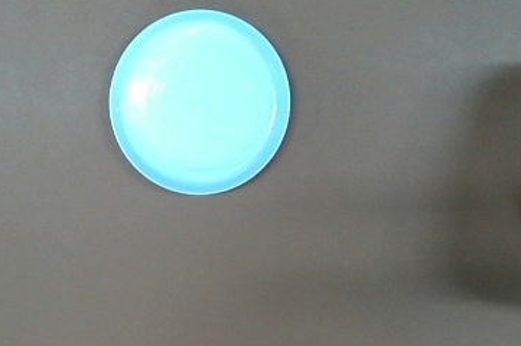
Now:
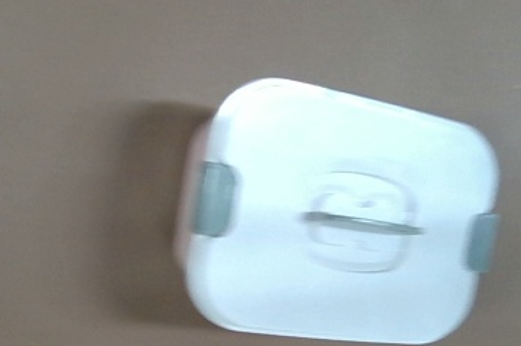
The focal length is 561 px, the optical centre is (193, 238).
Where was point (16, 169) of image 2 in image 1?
[368, 141]
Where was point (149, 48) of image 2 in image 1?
[516, 3]
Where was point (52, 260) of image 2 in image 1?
[397, 233]
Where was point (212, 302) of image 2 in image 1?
out of view
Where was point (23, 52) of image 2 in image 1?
[381, 21]
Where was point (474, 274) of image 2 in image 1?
out of view
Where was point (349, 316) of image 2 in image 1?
out of view
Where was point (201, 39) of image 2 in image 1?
out of view
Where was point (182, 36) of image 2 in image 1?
out of view
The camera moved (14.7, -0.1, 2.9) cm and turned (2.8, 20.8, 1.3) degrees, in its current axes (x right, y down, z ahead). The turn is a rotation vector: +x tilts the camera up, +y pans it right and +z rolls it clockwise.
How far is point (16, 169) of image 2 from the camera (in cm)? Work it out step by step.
Same point in image 1: (368, 141)
Lens distortion: small
Without the rotation = (368, 141) rotated by (-2.8, -20.8, -1.3) degrees = (157, 171)
Parallax in x = 157 - 16 = 141 px
Pixels from centre = 157 - 193 = -36 px
Depth = (focal length * move right - pixels from centre * move ahead) / parallax = (561 * 14.7 - (-36) * 2.9) / 141 = (8246.7 - (-104.4)) / 141 = 8351.1 / 141 = 59.2 cm
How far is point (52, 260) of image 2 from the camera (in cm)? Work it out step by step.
Same point in image 1: (397, 233)
Lens distortion: small
Without the rotation = (397, 233) rotated by (-2.8, -20.8, -1.3) degrees = (185, 258)
Parallax in x = 185 - 52 = 133 px
Pixels from centre = 185 - 193 = -8 px
Depth = (focal length * move right - pixels from centre * move ahead) / parallax = (561 * 14.7 - (-8) * 2.9) / 133 = (8246.7 - (-23.2)) / 133 = 8269.9 / 133 = 62.2 cm
